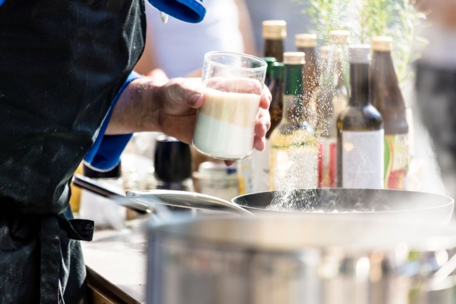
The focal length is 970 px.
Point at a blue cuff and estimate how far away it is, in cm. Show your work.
Location: (108, 143)
Edge pixels: (98, 169), (132, 71)
Size in pixels = √((132 − 98)² + (169 − 71)²) = 104 px
True size ≈ 14.8 cm
Depth = focal length × true size ÷ size in pixels = 970 × 14.8 ÷ 104 = 138.0 cm
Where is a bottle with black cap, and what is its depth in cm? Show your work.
Location: (360, 129)
Edge pixels: (359, 46), (360, 187)
Size in pixels = √((360 − 359)² + (187 − 46)²) = 141 px
True size ≈ 19.6 cm
Depth = focal length × true size ÷ size in pixels = 970 × 19.6 ÷ 141 = 134.8 cm
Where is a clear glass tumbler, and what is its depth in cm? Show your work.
Location: (229, 104)
Edge pixels: (220, 158), (237, 53)
Size in pixels = √((237 − 220)² + (158 − 53)²) = 106 px
True size ≈ 13.3 cm
Depth = focal length × true size ÷ size in pixels = 970 × 13.3 ÷ 106 = 121.7 cm
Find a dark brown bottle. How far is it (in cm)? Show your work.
Location: (391, 112)
Edge pixels: (380, 37), (400, 189)
Size in pixels = √((400 − 380)² + (189 − 37)²) = 153 px
True size ≈ 22.4 cm
Depth = focal length × true size ÷ size in pixels = 970 × 22.4 ÷ 153 = 142.0 cm
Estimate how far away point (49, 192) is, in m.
1.135
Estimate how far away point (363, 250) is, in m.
0.730
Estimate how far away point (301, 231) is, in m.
0.790
